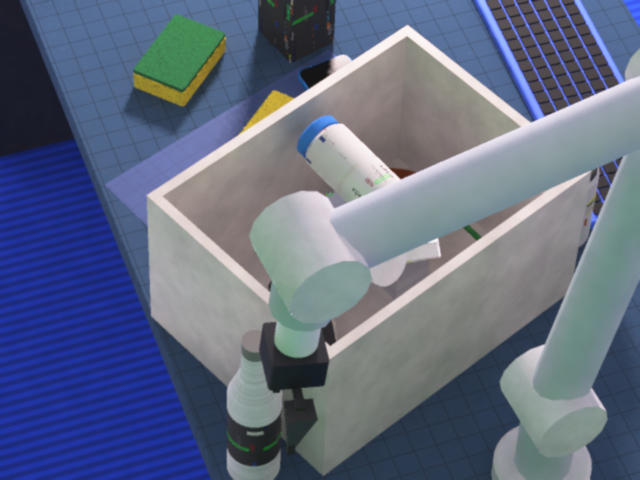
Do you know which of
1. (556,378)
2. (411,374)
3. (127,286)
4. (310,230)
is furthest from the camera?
(127,286)

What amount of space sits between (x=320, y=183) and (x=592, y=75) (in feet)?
1.354

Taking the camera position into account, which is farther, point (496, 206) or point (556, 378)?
point (556, 378)

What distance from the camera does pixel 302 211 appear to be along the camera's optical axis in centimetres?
233.6

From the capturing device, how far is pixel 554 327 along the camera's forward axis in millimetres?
2657

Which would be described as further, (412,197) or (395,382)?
(395,382)

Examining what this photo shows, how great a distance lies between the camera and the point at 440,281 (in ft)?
9.048

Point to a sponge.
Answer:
[179,60]

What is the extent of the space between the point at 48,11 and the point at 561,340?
0.974 metres

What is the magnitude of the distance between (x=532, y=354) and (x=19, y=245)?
140.0 centimetres

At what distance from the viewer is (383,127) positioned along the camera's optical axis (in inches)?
121.28

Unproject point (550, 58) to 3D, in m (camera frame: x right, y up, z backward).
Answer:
(0.294, 0.232, -3.247)

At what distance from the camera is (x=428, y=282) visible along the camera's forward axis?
2752mm

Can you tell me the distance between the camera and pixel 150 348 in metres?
3.824

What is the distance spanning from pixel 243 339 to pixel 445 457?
32.6cm

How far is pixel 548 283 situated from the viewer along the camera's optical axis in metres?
2.969

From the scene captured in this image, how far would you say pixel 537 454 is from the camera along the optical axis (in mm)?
2773

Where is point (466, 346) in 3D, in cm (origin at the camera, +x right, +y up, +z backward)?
(16.8, -12.2, -291.3)
